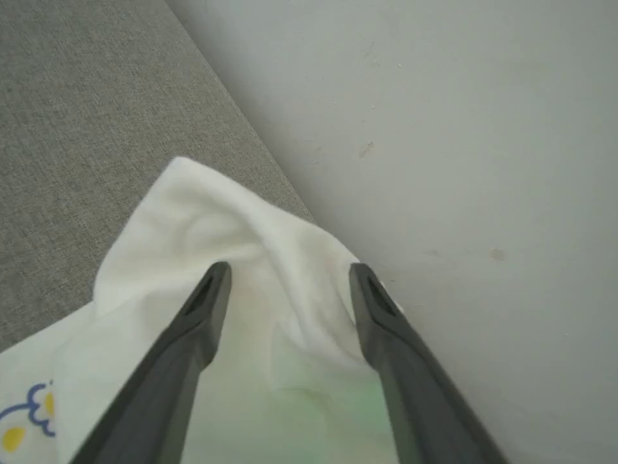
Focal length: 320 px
Which has more distance from the camera: the bunched white cloth at (190,226) or the point at (397,272)? Answer: I think the point at (397,272).
Depth-wise, the point at (124,194) or the point at (465,231): which comes first? Answer: Going with the point at (124,194).
Along the viewing direction, how far away is the point at (349,137)? Answer: 26.8 cm.
Of the point at (542,74) and the point at (317,181), which has the smaller depth? Answer: The point at (542,74) is in front.
